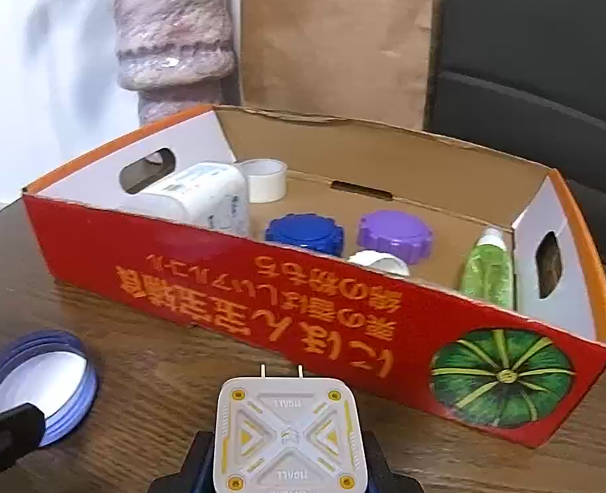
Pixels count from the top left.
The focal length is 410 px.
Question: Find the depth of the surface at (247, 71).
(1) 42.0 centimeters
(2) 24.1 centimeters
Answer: 1

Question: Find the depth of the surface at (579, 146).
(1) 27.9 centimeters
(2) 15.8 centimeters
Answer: 1

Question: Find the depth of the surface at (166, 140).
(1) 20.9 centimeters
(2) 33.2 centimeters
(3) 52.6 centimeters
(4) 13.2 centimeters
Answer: 2

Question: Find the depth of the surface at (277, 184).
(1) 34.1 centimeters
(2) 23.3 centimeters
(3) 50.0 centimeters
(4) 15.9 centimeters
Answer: 1

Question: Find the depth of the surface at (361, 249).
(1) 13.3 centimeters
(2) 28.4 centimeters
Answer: 2

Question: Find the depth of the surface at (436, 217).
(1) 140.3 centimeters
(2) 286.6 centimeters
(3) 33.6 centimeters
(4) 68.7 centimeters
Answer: 3

